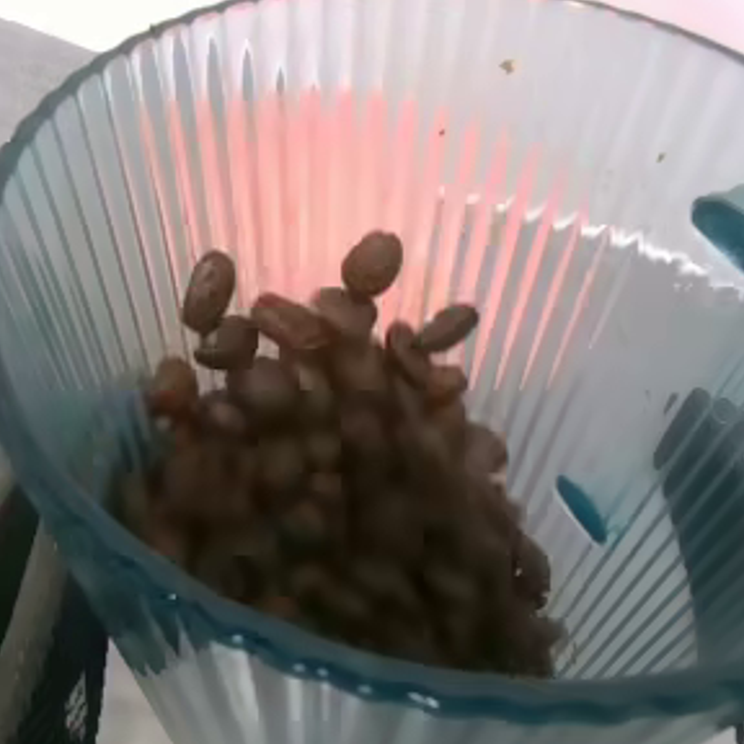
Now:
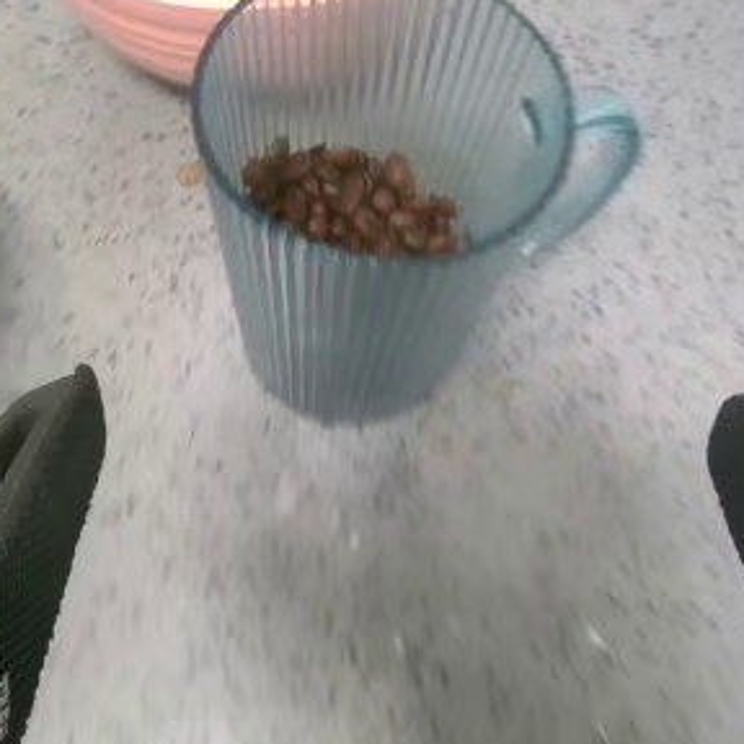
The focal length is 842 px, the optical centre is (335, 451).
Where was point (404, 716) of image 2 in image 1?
out of view
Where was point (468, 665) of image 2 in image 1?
out of view
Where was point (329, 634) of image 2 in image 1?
out of view
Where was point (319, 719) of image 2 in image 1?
out of view
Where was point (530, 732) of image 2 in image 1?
out of view
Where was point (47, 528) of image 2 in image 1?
on the gripper
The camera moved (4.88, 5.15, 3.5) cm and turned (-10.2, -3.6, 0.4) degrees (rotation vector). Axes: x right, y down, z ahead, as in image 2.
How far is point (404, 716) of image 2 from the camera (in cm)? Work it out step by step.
Same point in image 1: out of view, so can't triangulate
Depth ≈ 24.2 cm
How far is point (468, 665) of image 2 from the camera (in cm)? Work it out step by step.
Same point in image 1: out of view, so can't triangulate
Depth ≈ 24.8 cm
